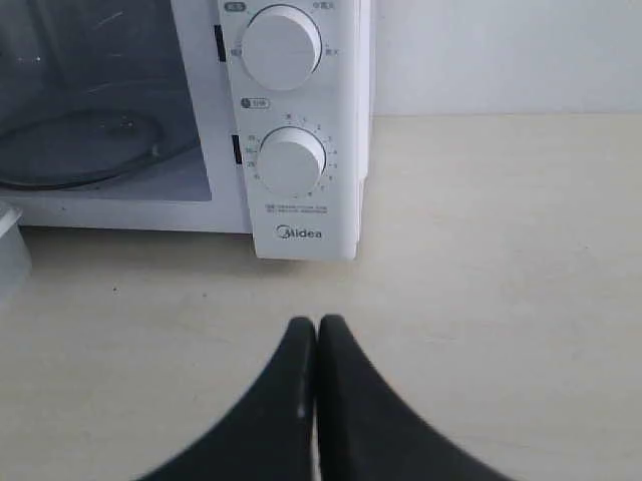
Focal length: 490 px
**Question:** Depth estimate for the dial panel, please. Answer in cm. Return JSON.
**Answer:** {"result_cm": 33}

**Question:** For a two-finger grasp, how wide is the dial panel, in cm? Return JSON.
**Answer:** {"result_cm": 4}

